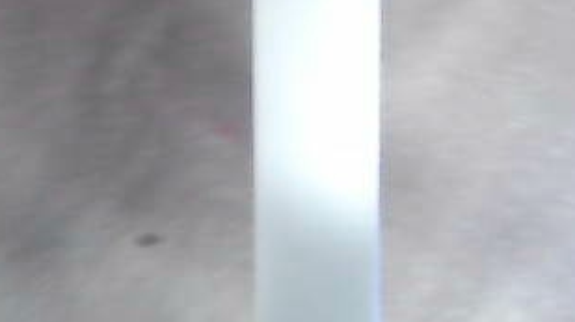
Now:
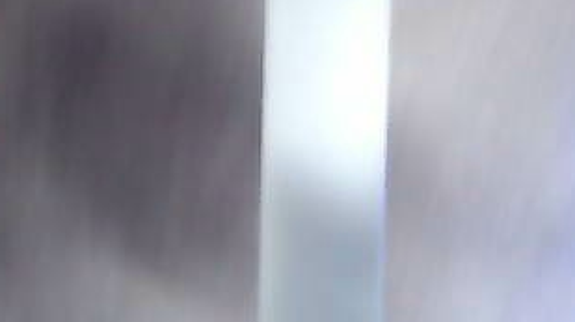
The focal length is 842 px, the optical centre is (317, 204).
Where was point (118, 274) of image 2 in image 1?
hidden
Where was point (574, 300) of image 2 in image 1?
out of view
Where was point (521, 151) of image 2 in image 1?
out of view
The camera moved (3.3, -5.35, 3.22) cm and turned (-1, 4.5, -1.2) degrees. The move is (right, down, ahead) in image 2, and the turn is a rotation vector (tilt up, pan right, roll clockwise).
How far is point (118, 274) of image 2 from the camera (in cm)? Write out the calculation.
Match in image 1: hidden, so can't triangulate
Depth by eye: about 22.8 cm
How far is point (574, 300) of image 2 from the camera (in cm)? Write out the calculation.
Match in image 1: out of view, so can't triangulate
Depth by eye: about 21.9 cm
